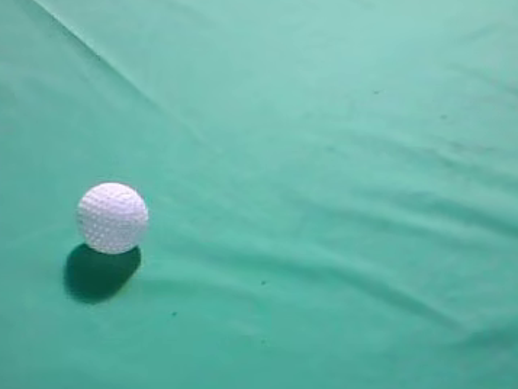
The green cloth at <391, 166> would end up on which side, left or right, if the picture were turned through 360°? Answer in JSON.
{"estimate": "right"}
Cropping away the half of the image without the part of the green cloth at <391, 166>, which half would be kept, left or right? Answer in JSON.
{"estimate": "right"}
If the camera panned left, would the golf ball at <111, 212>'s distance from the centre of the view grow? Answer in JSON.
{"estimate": "no"}
